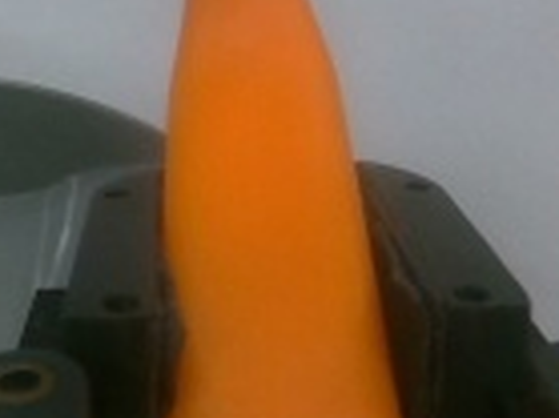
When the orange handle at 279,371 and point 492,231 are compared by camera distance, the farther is point 492,231.
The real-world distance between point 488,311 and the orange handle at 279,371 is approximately 0.019 m.
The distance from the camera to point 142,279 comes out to 0.082 m.
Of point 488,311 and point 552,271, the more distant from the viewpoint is point 552,271.
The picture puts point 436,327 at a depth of 0.078 m.
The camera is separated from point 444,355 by 0.078 m.
